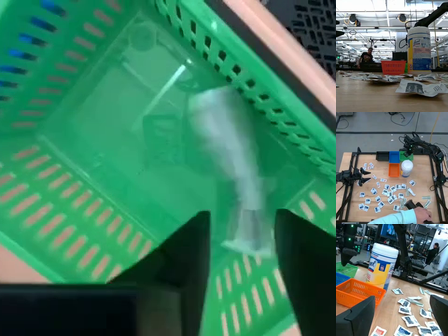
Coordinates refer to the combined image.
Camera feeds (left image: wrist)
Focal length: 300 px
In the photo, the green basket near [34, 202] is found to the left of the gripper.
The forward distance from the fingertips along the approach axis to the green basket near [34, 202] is 2cm.
